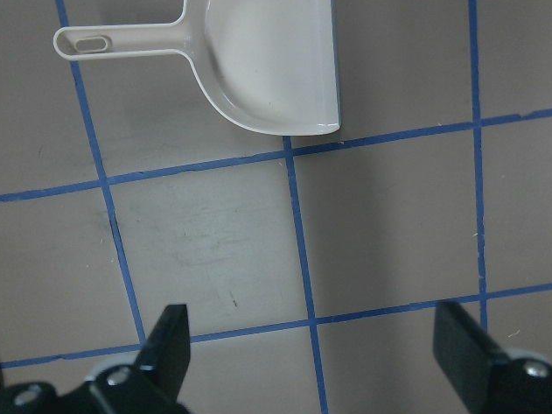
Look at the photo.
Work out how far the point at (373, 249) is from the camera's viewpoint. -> Somewhere near 54.4 centimeters.
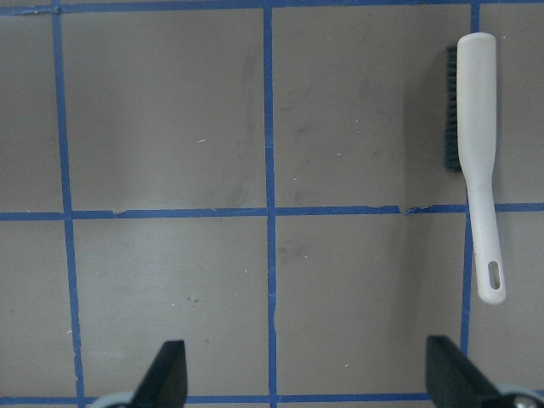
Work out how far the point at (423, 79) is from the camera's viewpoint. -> Somewhere near 45.1 centimeters.
